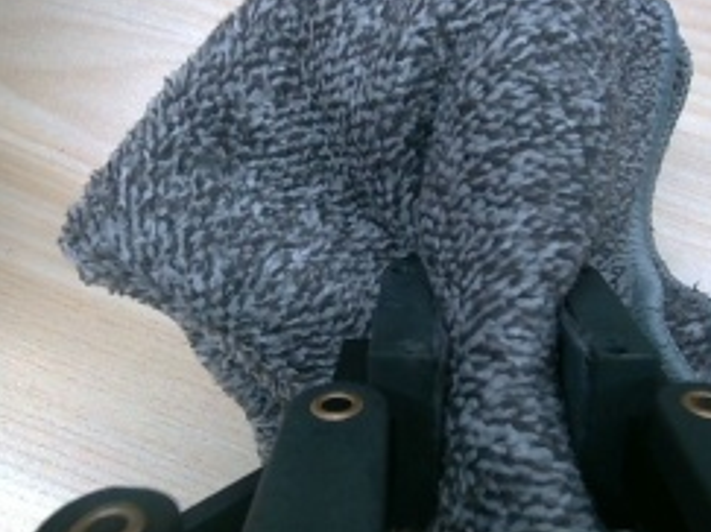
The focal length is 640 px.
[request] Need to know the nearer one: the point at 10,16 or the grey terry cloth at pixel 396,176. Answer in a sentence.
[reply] The grey terry cloth at pixel 396,176 is closest.
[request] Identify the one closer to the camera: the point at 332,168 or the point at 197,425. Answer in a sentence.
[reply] The point at 332,168 is nearer.
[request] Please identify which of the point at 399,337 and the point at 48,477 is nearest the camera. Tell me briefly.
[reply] the point at 399,337
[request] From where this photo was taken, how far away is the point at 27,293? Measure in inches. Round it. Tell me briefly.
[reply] Depth: 7 inches.
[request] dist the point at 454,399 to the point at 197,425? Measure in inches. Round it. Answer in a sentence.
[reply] It's about 4 inches.
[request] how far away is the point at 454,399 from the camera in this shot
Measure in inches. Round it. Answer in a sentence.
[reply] The camera is 3 inches from the point at 454,399.
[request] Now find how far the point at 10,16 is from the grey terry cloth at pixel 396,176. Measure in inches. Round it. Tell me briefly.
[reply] About 7 inches.
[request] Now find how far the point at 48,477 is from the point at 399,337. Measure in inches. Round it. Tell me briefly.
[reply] Around 5 inches.
